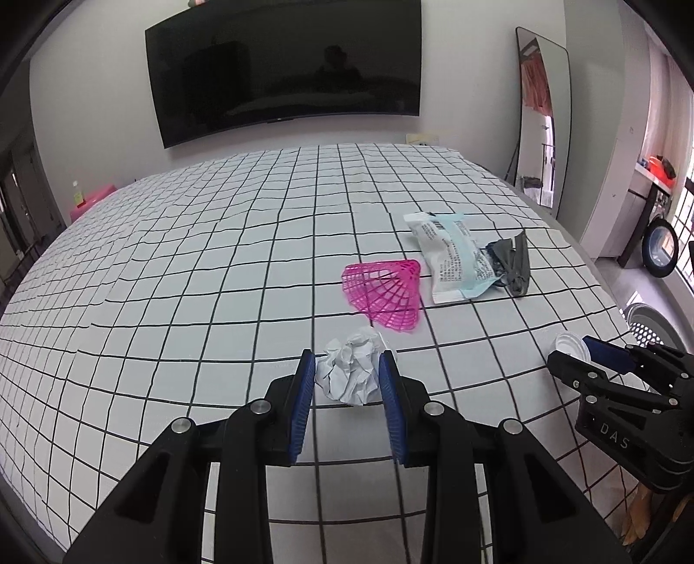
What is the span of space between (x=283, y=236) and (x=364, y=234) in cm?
9.4

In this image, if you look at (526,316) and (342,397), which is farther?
(526,316)

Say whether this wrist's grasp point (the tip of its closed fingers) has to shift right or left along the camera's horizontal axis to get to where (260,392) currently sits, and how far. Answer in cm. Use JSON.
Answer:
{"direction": "left", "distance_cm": 6.0}

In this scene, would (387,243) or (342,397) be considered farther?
(387,243)

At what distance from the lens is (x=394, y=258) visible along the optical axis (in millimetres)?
265

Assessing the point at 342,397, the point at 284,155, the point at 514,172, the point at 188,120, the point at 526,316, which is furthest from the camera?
the point at 514,172

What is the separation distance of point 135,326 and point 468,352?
0.31 metres

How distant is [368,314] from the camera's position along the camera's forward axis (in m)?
0.21

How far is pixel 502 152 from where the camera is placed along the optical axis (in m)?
1.24

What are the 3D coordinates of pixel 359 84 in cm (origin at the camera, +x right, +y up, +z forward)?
(5.7, 98.4, 99.5)

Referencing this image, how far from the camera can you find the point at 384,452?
5.41 inches

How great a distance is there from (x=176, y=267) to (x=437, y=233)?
0.959ft

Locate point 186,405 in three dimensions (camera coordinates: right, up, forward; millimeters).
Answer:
(-118, -84, 156)

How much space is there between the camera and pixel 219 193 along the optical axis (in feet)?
1.35

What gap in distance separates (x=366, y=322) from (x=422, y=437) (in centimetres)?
14.2

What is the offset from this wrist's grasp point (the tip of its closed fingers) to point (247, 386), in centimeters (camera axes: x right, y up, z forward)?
(-7.1, -3.3, 4.0)

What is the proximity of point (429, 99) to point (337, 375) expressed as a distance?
146.8 centimetres

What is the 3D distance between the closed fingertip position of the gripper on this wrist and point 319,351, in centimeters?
6.5

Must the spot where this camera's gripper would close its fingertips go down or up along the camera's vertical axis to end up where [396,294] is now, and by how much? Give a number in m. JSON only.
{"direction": "up", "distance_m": 0.031}

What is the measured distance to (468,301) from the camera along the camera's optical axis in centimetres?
22.1

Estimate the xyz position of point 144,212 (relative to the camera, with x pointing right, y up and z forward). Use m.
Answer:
(-0.405, 0.154, 0.399)

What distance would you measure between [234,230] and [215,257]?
54 millimetres

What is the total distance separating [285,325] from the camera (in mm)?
210

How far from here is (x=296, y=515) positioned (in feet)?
0.36

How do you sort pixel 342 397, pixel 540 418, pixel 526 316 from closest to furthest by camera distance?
1. pixel 342 397
2. pixel 540 418
3. pixel 526 316

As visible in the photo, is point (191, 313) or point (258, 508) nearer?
point (258, 508)

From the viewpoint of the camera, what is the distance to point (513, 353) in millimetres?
180
